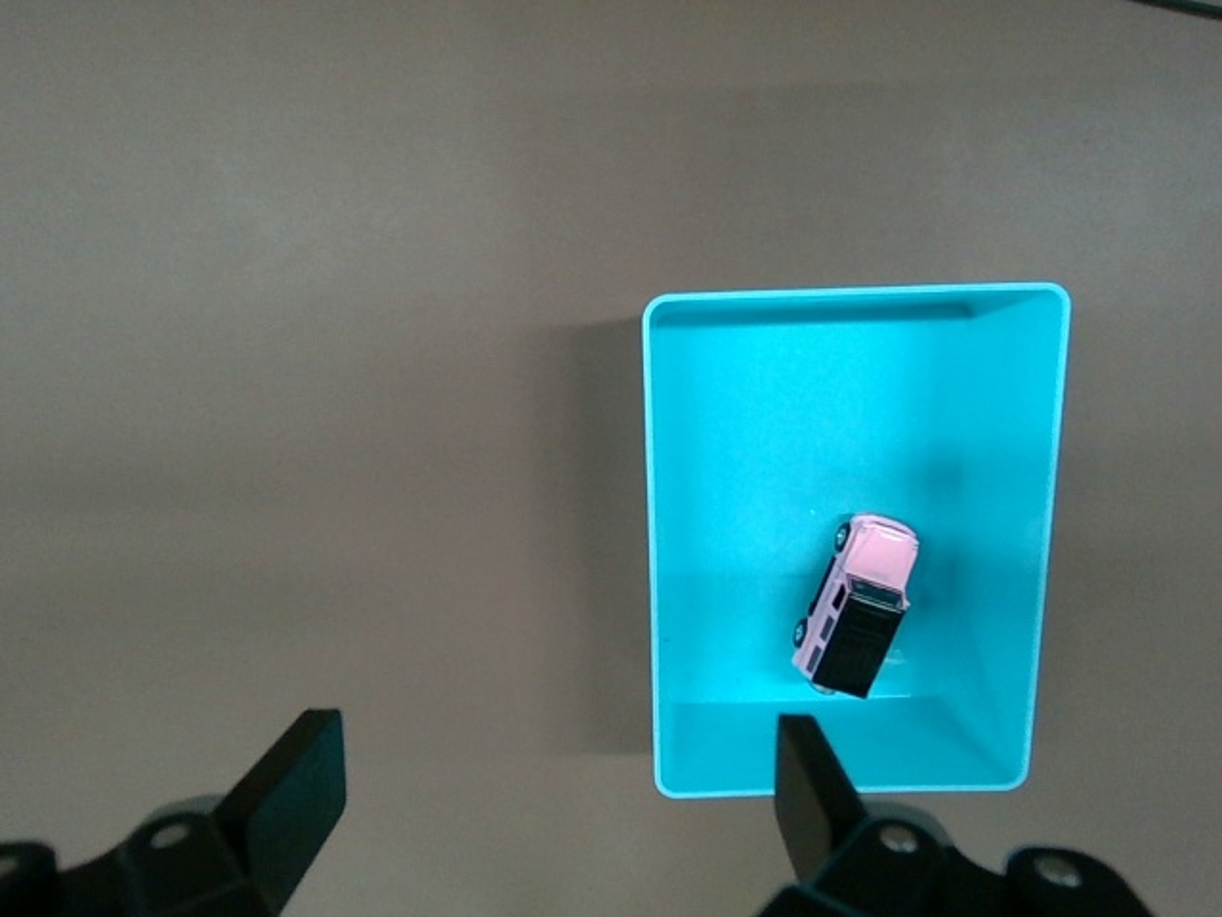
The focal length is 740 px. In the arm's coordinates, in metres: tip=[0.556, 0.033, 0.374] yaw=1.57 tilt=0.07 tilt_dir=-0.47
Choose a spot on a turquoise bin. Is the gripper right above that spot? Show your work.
Turquoise bin: at (804, 409)
Where the gripper would land: (610, 452)
Error right in the image ≈ 0.139 m
Error up in the image ≈ 0.029 m
Image right, in the arm's axes = (cos(yaw), sin(yaw)) = (cos(1.57), sin(1.57)) = (0.001, 1.000)
Image up, in the arm's axes = (-sin(yaw), cos(yaw)) = (-1.000, 0.001)
Move = error right × image right + error up × image up = 0.139 × (0.001, 1.000) + 0.029 × (-1.000, 0.001) = (-0.029, 0.139) m
New position = tip + move = (0.556, 0.033) + (-0.029, 0.139) = (0.527, 0.172) m
Length of the move = √((-0.029)² + 0.139²) = 0.142 m
Lined up (within 0.02 m)? 0.142 ≥ 0.02, so no
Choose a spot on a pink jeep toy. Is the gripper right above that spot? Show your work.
Pink jeep toy: at (846, 631)
Where the gripper would land: (610, 452)
Error right in the image ≈ 0.161 m
Error up in the image ≈ -0.118 m
Image right, in the arm's axes = (cos(yaw), sin(yaw)) = (cos(1.57), sin(1.57)) = (0.001, 1.000)
Image up, in the arm's axes = (-sin(yaw), cos(yaw)) = (-1.000, 0.001)
Move = error right × image right + error up × image up = 0.161 × (0.001, 1.000) + (-0.118) × (-1.000, 0.001) = (0.118, 0.161) m
New position = tip + move = (0.556, 0.033) + (0.118, 0.161) = (0.674, 0.194) m
Length of the move = √(0.118² + 0.161²) = 0.200 m
Lined up (within 0.02 m)? 0.200 ≥ 0.02, so no
